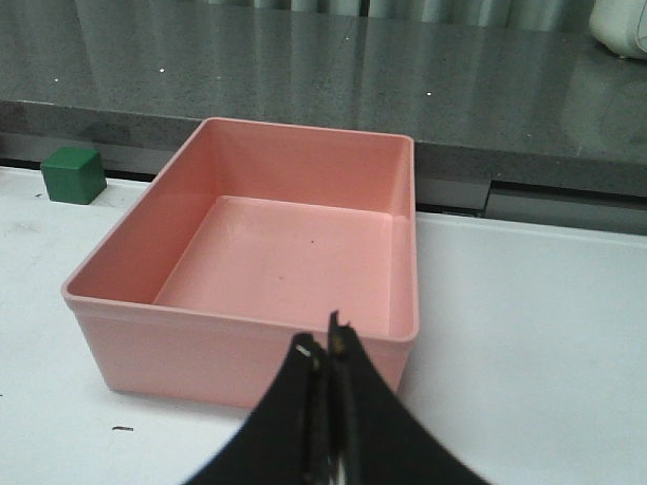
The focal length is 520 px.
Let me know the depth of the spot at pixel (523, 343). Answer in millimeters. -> 472 mm.
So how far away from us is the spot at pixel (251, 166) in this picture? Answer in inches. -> 24.2 in.
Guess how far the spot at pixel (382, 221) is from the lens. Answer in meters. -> 0.617 m.
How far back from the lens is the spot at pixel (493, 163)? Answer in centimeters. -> 59.8 cm.
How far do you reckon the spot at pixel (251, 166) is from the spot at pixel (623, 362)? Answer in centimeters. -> 42.5 cm.
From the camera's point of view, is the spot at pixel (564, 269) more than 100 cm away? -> No.
